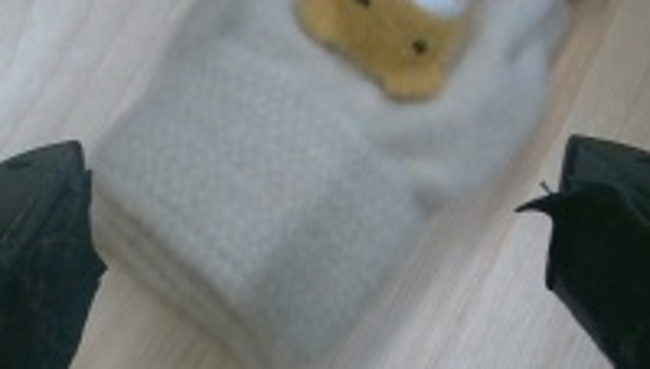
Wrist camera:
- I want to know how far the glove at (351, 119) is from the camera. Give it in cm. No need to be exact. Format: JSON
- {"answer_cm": 17}
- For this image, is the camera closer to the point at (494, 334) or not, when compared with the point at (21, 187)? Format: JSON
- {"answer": false}
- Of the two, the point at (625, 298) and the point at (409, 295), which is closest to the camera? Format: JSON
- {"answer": "point at (625, 298)"}
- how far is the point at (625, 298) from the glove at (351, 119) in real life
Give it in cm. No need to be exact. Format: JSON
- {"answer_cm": 9}
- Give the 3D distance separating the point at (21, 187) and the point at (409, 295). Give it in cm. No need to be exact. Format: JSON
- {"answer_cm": 13}
